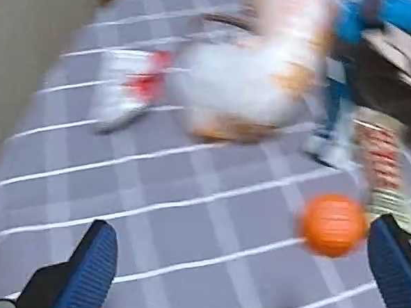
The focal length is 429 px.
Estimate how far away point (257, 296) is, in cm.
17.4
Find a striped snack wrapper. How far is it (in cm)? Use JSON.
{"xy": [384, 164], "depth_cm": 21.8}
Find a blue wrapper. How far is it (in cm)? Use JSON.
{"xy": [384, 11], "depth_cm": 24.9}
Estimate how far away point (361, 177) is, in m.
0.224
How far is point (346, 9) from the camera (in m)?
0.264
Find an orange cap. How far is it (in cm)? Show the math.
Pixel: (333, 225)
Edge pixels: (332, 194), (332, 258)
Size in pixels = 258 - 194 = 64 px
Physical size ≈ 3.0 cm
Depth = focal length * physical size / size in pixels = 429 * 3.0 / 64 = 20.1 cm
